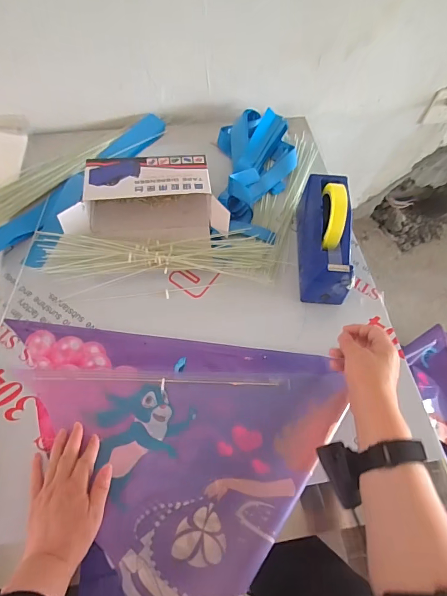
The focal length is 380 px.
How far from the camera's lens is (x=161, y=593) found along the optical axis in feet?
1.416

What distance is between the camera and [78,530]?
16.38 inches

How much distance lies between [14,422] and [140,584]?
0.264 meters

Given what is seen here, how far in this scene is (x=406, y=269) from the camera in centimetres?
122.0

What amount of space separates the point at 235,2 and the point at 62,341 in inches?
26.04

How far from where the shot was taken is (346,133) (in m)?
0.954

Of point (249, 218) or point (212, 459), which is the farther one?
point (249, 218)

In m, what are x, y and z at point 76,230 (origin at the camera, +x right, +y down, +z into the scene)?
(-0.247, -0.113, 0.634)

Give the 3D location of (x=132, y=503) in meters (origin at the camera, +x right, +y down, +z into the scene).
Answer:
(-0.116, 0.262, 0.473)

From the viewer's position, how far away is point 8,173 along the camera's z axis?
0.708 meters

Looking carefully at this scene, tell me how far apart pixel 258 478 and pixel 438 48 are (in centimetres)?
91.8

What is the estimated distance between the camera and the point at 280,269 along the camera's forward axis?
2.192 feet

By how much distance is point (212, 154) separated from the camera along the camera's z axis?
772 mm

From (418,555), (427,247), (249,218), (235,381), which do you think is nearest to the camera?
(418,555)

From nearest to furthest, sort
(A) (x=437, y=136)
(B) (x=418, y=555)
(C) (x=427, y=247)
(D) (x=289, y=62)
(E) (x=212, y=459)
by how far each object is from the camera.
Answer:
(B) (x=418, y=555) → (E) (x=212, y=459) → (D) (x=289, y=62) → (A) (x=437, y=136) → (C) (x=427, y=247)

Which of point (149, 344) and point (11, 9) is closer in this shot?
point (149, 344)

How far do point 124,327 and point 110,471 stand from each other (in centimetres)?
21.6

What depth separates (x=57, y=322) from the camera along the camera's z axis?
59.3 centimetres

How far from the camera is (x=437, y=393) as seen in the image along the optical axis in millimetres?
888

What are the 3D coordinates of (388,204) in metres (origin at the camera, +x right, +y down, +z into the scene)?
(0.554, -0.314, 1.305)

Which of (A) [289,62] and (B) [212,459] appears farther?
(A) [289,62]

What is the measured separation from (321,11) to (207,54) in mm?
221

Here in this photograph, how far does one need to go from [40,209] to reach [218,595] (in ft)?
2.141
